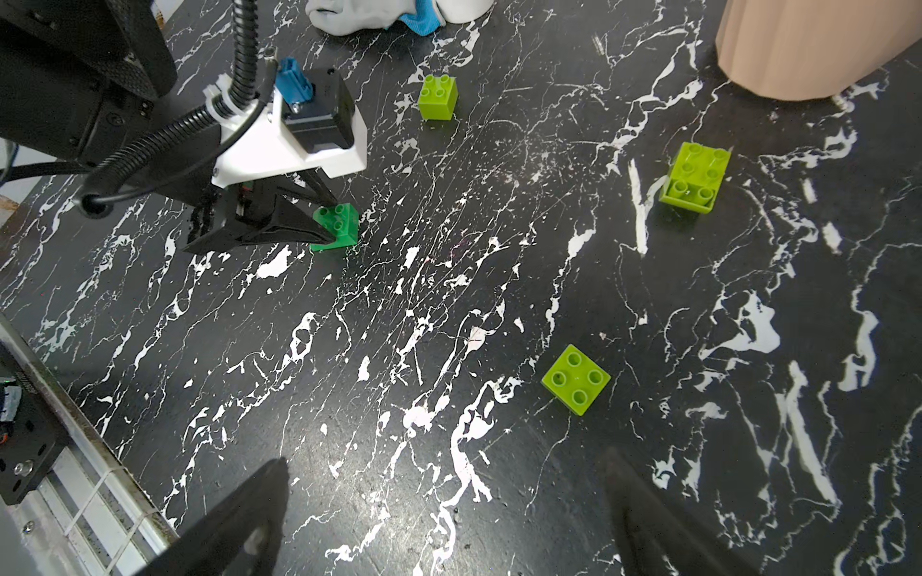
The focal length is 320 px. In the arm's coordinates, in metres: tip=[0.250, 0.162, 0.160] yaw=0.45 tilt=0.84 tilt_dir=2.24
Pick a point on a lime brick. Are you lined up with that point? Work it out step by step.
Lime brick: at (576, 379)
Spot straight below the gripper: (497, 442)
Error right in the image: about 0.056 m
Error up in the image: about 0.038 m
Image right, in the arm's axes = (cos(yaw), sin(yaw)) = (cos(0.45), sin(0.45)) = (0.900, 0.435)
Image up, in the arm's axes = (-sin(yaw), cos(yaw)) = (-0.435, 0.900)
Move = error right * image right + error up * image up = 0.056 * (0.900, 0.435) + 0.038 * (-0.435, 0.900) = (0.034, 0.059) m
Goal = tip + move = (0.250, 0.162) + (0.034, 0.059) = (0.284, 0.221) m
Distance to move = sqrt(0.034^2 + 0.059^2) = 0.068 m
Lined up (within 0.02 m)? 0.068 >= 0.02, so no
